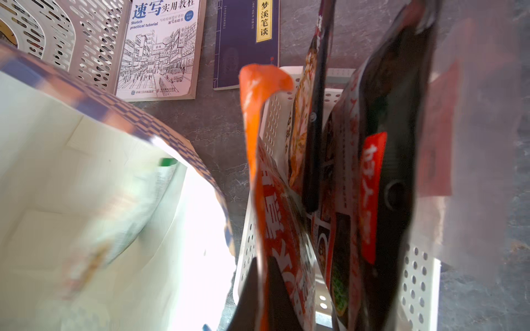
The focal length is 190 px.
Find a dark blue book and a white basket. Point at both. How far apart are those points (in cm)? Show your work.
Dark blue book: at (247, 38), depth ≈ 36.2 cm
White basket: at (420, 276), depth ≈ 20.2 cm
Gap across the image ≈ 39.5 cm
Depth gap = 36.2 - 20.2 = 16.0 cm
Distance = √(gap across the image² + depth gap²) = √(39.5² + 16.0²) = 42.6 cm
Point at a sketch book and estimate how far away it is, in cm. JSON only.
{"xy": [159, 68], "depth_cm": 39.9}
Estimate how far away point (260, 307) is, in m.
0.065
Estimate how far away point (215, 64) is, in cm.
37.2
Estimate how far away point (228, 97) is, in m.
0.362
